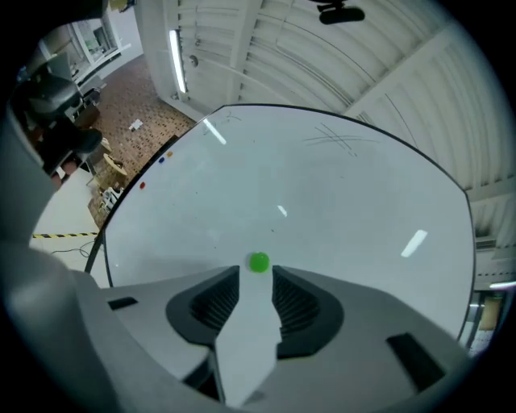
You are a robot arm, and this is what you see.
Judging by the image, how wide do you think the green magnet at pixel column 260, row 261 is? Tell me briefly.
It measures about 32 mm.
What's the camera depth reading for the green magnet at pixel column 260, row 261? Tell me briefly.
Depth: 172 mm.
